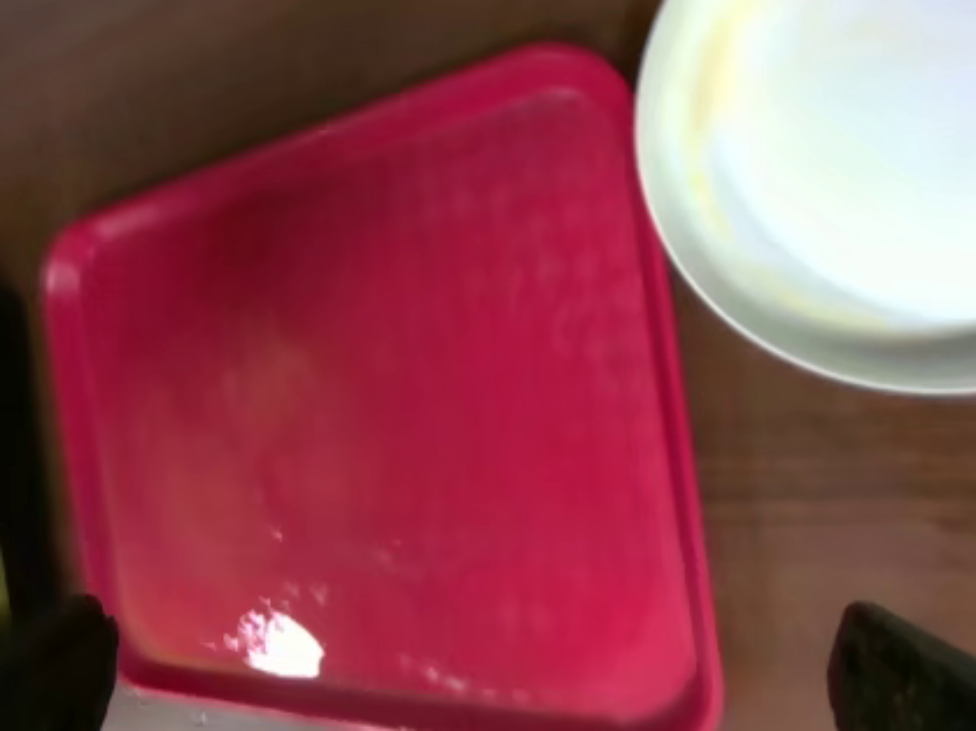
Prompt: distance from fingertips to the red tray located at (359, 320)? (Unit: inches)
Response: Around 11.9 in, I'd say.

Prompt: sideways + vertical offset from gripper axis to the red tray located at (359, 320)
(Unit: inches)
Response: Go 2.3 in left and 2.8 in down.

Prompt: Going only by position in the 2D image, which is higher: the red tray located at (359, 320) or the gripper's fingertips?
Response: In the 2D image, the red tray located at (359, 320) appears higher than the gripper's fingertips.

